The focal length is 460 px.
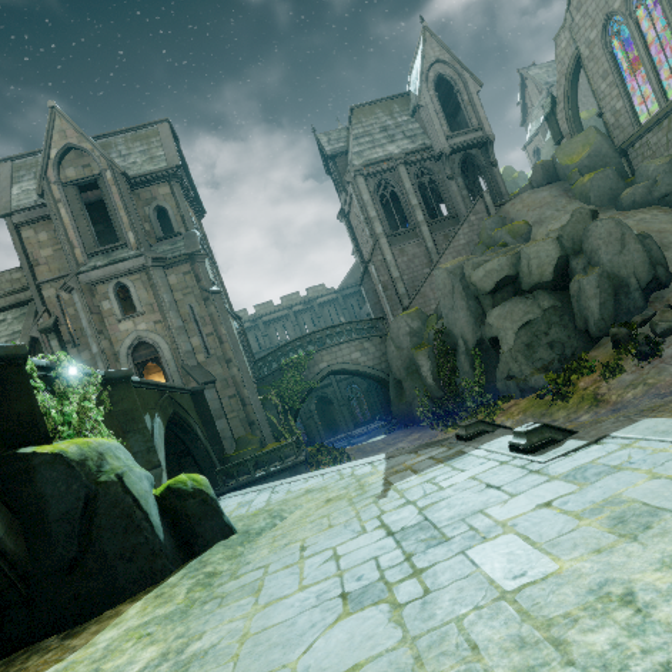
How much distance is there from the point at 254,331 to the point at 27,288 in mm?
24150

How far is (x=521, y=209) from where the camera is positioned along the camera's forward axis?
29.9 metres

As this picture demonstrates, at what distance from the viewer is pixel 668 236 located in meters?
19.5

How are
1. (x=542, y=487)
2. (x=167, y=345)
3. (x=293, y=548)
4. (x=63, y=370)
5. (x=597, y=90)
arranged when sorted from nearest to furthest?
1. (x=542, y=487)
2. (x=293, y=548)
3. (x=63, y=370)
4. (x=167, y=345)
5. (x=597, y=90)

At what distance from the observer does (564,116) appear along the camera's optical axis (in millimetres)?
32981

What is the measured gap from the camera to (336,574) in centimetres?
525

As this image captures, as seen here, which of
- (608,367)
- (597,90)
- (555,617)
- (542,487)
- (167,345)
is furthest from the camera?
(597,90)

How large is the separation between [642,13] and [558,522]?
39.6 m

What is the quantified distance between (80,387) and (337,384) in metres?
35.5

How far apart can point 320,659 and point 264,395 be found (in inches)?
918

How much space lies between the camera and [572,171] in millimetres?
28561

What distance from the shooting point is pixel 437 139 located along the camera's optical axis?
114 feet

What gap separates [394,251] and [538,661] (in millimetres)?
32645

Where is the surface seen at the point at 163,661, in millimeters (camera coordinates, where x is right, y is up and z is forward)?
(-1805, -3442, 4765)

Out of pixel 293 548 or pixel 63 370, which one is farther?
pixel 63 370

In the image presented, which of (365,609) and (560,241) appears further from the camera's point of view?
(560,241)

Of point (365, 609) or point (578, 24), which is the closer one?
point (365, 609)

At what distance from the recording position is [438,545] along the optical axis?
16.0 ft

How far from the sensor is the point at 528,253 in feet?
66.9

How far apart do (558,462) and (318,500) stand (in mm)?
5567

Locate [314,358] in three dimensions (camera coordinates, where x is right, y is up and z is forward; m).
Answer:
(-1.24, -1.55, 29.61)

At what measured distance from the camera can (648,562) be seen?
3.03 metres

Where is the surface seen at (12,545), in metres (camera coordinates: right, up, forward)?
(-5.02, -3.31, 7.47)
